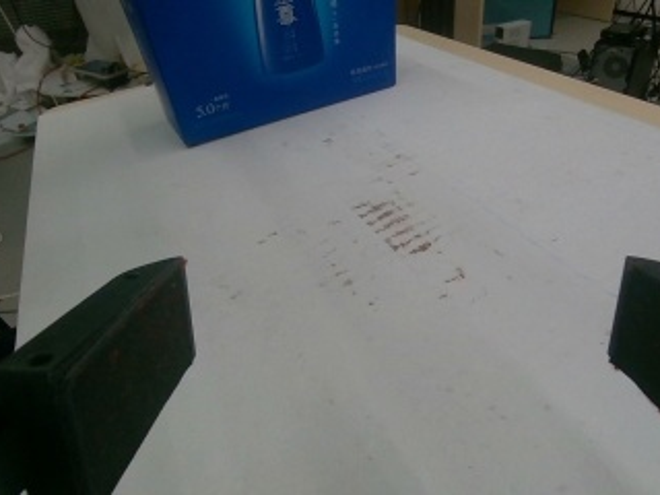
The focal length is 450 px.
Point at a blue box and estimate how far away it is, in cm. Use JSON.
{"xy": [265, 62], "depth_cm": 45.7}
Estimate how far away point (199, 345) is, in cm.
27.3
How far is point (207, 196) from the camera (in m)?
0.40
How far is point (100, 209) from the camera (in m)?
0.41
